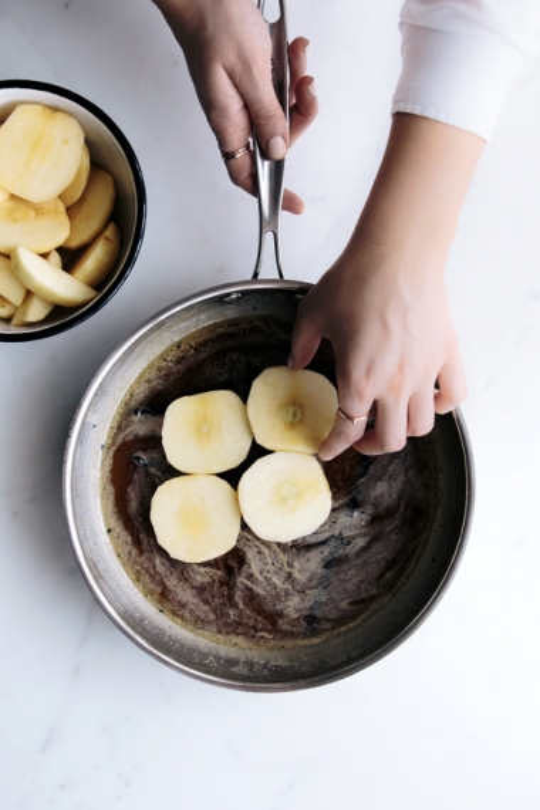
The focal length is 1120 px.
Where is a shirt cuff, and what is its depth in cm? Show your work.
Pixel: (455, 77)
Endpoints: (402, 64), (509, 88)
Size in pixels = sqrt((509 - 402)^2 + (88 - 64)^2) = 110 px
Actual size: about 6.8 cm
Depth = focal length * actual size / size in pixels = 1120 * 6.8 / 110 = 69.2 cm
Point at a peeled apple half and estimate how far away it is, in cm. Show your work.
Pixel: (206, 432)
Endpoints: (164, 445), (247, 421)
Size in pixels = sqrt((247 - 164)^2 + (445 - 421)^2) = 86 px
Actual size: about 6.1 cm
Depth = focal length * actual size / size in pixels = 1120 * 6.1 / 86 = 79.4 cm
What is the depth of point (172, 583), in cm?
79.9
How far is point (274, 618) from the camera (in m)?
0.805
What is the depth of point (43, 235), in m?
0.750
